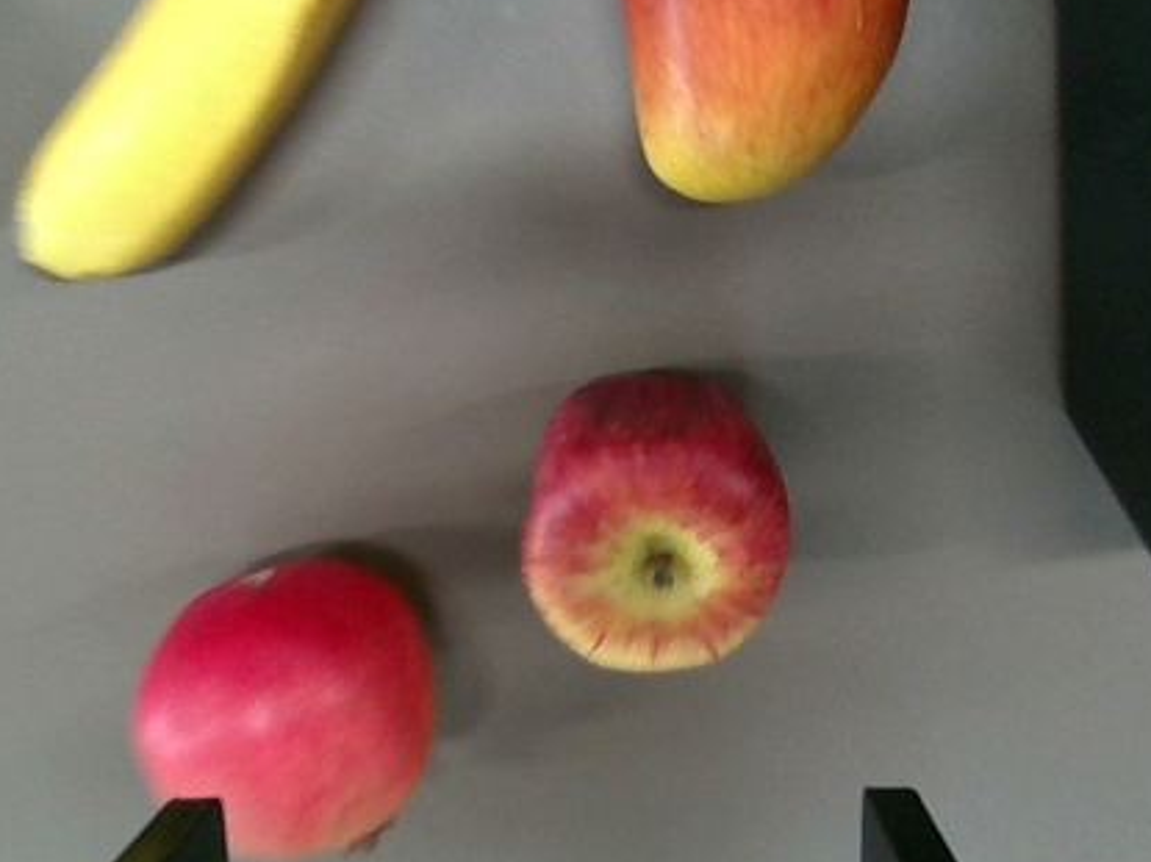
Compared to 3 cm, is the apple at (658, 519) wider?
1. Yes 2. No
1
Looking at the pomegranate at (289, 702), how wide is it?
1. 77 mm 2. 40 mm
1
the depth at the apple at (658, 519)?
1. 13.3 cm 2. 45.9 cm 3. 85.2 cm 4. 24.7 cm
4
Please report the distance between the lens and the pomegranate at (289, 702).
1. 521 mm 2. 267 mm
2
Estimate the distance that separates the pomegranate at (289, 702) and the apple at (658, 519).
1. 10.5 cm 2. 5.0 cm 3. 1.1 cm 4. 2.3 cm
1
